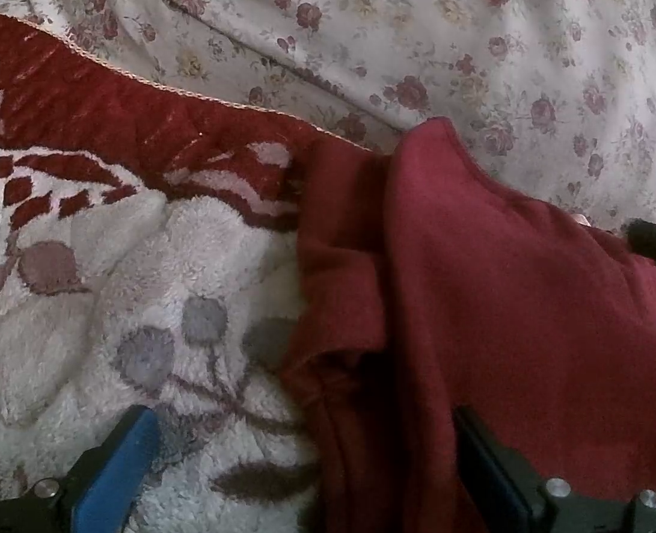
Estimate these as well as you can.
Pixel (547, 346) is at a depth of 11 cm.
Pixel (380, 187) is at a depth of 17 cm.
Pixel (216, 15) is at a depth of 23 cm.
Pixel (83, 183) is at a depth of 19 cm.
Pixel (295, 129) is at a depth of 25 cm.
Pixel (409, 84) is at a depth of 25 cm.
